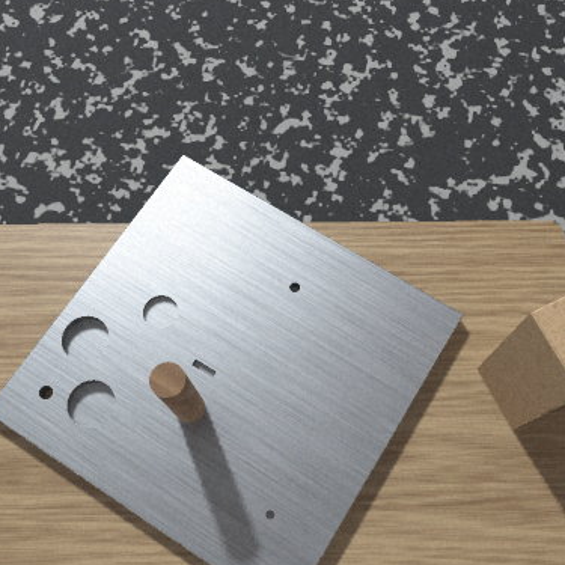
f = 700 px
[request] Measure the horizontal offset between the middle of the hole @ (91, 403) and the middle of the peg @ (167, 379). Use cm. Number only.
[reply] 5.3
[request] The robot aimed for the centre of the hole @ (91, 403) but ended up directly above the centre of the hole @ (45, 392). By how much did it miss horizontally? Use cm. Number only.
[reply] 2.6
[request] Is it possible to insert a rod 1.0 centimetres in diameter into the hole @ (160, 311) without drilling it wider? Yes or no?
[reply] Yes
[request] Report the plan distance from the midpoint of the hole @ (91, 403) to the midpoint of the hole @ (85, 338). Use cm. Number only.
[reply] 3.7
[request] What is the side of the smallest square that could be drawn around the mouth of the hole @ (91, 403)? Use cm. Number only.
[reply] 2.6
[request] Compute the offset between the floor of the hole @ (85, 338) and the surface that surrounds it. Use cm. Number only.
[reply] 0.6
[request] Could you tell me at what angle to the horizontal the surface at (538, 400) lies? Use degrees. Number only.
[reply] 90
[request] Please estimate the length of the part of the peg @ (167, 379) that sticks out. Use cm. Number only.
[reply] 6.6
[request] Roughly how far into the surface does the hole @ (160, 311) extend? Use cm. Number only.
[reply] 0.3
